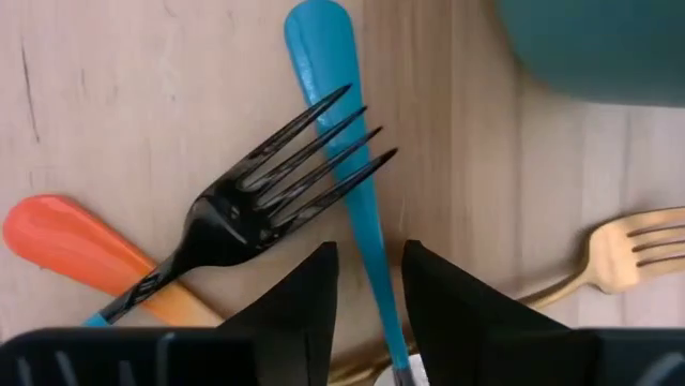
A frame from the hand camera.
Measure the straight-line distance from the dark fork at pixel (223,223) to the blue handle at pixel (375,267). Use millimetres. Number only.
47

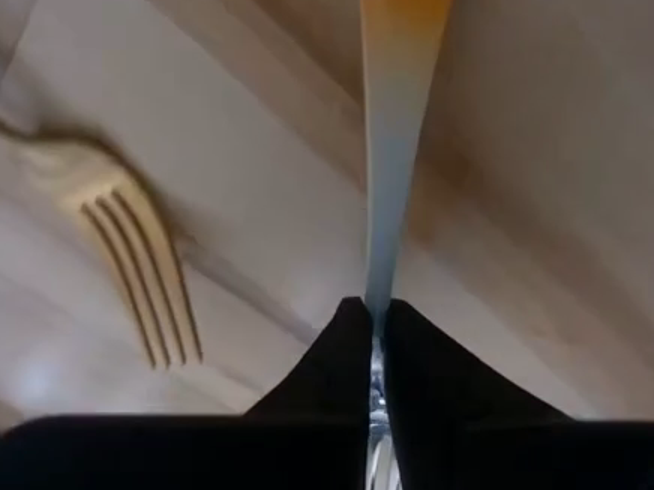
Measure the straight-line distance from the surface at (269,60) to the orange-handled fork at pixel (392,134). Use millimetres. Number only.
24

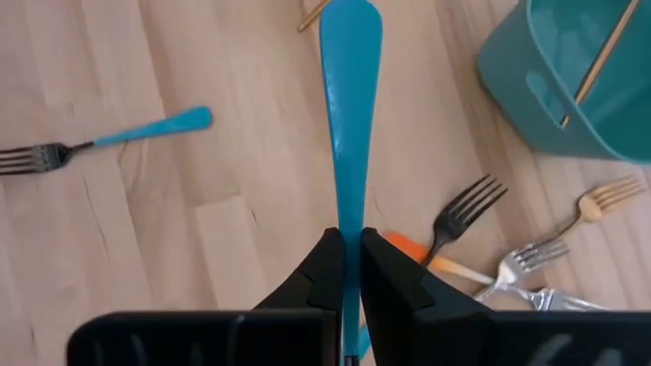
Measure the straight-line distance from the blue-handled utensil at pixel (349,121) to the surface at (433,134). Use millimetres. Number only.
203

